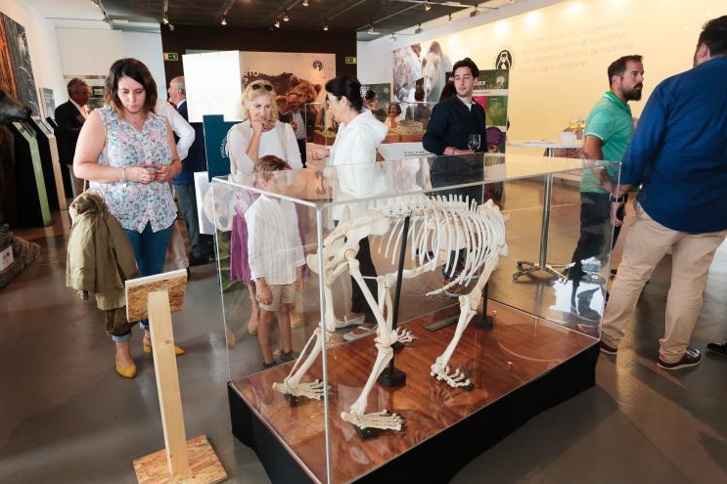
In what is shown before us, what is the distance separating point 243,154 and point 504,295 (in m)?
2.38

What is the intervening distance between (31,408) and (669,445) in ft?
10.8

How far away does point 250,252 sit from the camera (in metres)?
1.93

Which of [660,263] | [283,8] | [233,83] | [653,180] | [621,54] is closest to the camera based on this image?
[653,180]

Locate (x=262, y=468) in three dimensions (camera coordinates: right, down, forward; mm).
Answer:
(-451, 1015, 2185)

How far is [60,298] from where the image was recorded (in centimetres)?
428

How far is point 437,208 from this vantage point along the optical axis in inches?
88.8

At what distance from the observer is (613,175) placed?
8.88ft

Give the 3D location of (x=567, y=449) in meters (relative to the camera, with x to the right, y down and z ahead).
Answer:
(0.95, 0.97, 2.29)

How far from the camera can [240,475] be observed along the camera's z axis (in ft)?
7.05

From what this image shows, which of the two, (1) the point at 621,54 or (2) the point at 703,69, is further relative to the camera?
(1) the point at 621,54

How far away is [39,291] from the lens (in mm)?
4434

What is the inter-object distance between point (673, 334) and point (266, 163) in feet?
8.44

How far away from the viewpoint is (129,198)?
8.76ft

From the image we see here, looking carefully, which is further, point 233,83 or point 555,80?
point 555,80

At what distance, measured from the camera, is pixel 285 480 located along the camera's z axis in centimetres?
191

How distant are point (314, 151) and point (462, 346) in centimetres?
257

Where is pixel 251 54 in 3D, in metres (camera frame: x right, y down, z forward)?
(-2.75, -4.64, 11.92)

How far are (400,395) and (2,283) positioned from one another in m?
4.19

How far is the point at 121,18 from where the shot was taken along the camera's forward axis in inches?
414

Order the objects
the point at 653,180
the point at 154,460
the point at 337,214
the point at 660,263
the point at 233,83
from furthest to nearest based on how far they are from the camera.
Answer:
the point at 660,263 → the point at 233,83 → the point at 653,180 → the point at 154,460 → the point at 337,214

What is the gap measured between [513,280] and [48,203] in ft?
22.7

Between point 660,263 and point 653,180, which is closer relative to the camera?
point 653,180
